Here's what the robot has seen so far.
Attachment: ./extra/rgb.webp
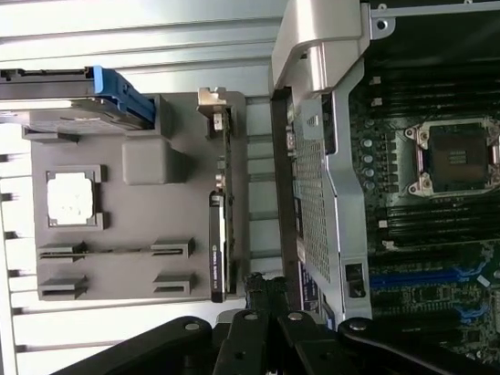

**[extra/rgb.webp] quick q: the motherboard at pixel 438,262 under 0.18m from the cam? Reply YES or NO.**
NO.

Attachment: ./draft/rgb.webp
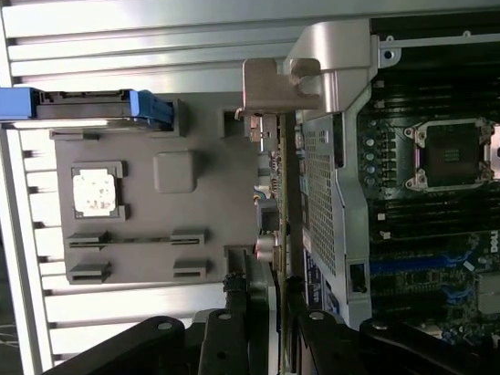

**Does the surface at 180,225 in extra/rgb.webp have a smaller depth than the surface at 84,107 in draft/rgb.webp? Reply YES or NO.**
NO.

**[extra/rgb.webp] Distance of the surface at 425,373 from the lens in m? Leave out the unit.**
0.09

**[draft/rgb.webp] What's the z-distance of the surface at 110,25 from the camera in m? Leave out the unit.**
0.38

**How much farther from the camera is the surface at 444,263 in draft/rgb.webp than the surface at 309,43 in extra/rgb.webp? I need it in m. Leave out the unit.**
0.19

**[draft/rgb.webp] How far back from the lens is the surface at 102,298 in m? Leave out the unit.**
0.41

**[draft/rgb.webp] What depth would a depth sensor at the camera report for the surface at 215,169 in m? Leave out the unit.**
0.39

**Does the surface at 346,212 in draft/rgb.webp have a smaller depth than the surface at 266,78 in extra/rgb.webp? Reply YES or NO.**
YES.

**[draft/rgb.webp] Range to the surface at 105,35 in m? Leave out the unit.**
0.38

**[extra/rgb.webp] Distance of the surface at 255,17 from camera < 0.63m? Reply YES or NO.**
YES.

